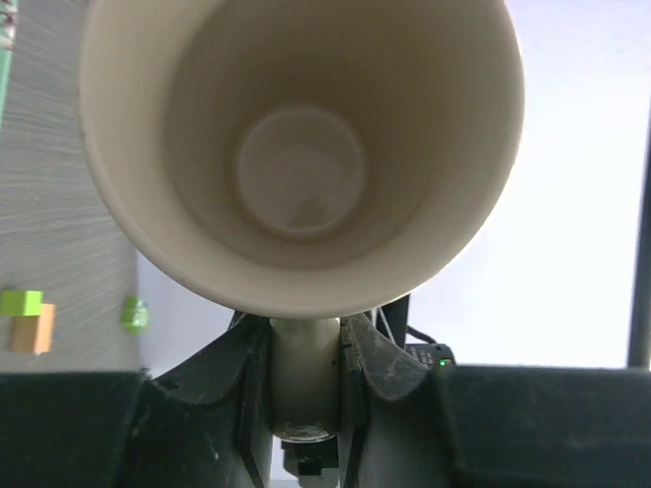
### Quick one: depth of the spot at pixel [9, 90]? No need to be exact. Don't use digits.
Forty-two centimetres

### How far back from the lens is the spot at pixel [396, 222]? No need to be exact. Don't use digits.
Thirteen centimetres

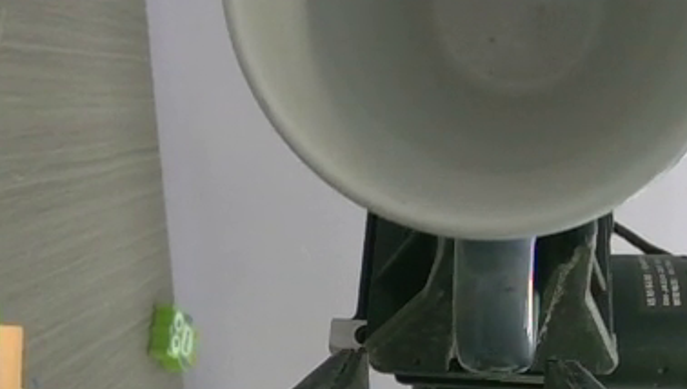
### Quick one: depth of the spot at pixel [651, 2]? No need to be exact. Don't use digits.
Eleven centimetres

### How far back from the lens is the spot at pixel [348, 149]? No need to be exact. Don't use digits.
Eleven centimetres

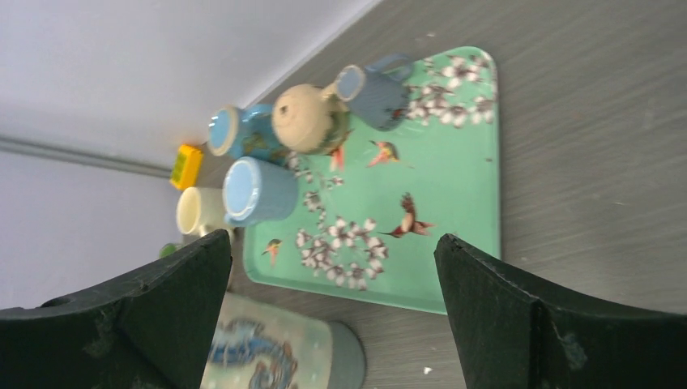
### Quick one: depth of the spot at pixel [160, 107]? No need to be exact. Don't use digits.
Seventy-one centimetres

### How far back from the lens is the spot at pixel [118, 135]? No need to be exact. Don't use digits.
Seventy-eight centimetres

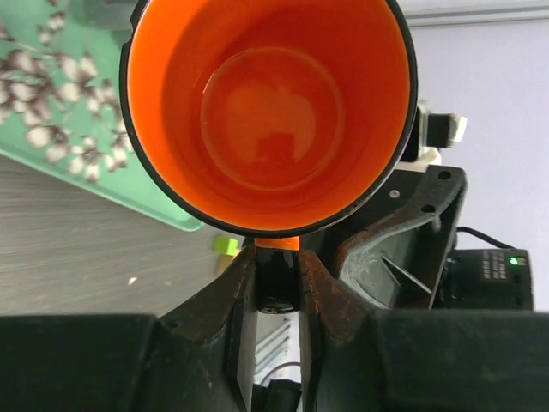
### Quick one: depth of the spot at pixel [192, 305]? No need to be exact. Don't use digits.
Eight centimetres

### How far back from the lens is the spot at pixel [268, 83]? No need to be exact. Don't use digits.
Sixteen centimetres

